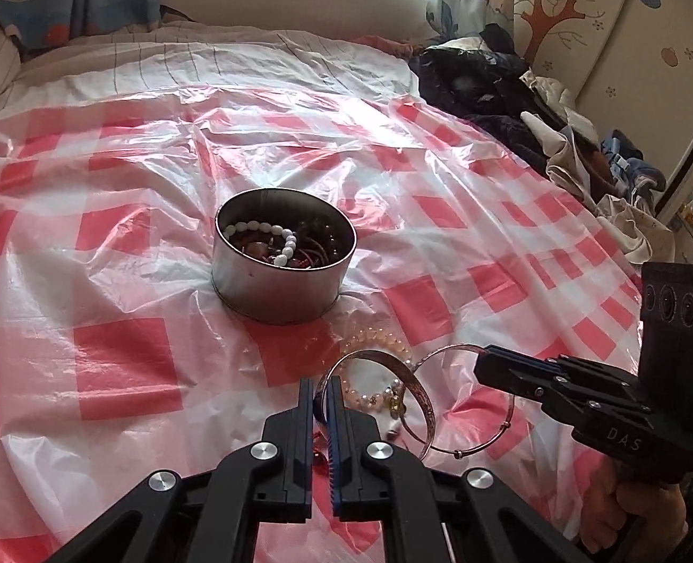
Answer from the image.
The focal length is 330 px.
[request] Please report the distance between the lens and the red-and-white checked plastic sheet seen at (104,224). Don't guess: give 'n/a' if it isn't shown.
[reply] 182mm
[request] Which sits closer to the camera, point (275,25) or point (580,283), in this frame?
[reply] Point (580,283)
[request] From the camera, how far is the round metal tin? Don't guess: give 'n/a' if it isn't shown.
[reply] 191mm
